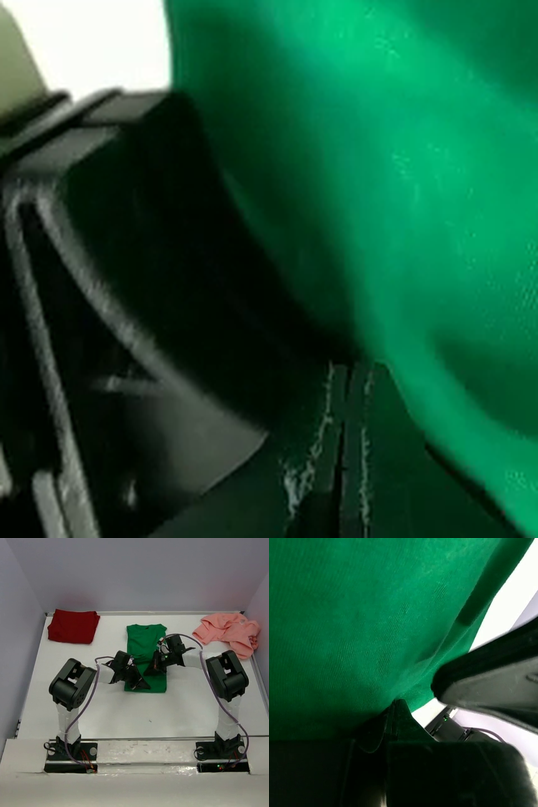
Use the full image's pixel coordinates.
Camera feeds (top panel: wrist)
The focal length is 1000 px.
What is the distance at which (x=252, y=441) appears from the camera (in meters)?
0.171

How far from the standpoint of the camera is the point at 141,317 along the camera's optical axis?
0.524ft

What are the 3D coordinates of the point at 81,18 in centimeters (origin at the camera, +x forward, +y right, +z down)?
(30.1, -5.5, -7.4)

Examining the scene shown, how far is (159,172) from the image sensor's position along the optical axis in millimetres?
175

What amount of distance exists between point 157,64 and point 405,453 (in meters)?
0.180

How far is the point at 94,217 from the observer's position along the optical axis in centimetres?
15.9

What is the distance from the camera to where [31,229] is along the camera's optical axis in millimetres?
159

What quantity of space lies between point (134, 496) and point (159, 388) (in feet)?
0.072

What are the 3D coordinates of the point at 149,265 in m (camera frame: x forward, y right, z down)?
(0.166, -0.019, -0.001)

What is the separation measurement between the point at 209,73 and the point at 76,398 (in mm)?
61

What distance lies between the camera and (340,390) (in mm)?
131

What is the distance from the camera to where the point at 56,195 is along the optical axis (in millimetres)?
153

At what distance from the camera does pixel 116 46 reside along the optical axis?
0.939 feet

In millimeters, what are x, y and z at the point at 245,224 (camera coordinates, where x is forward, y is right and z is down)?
(190, -4, -8)

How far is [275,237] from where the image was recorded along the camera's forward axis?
186mm

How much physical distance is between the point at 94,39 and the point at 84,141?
0.466 ft
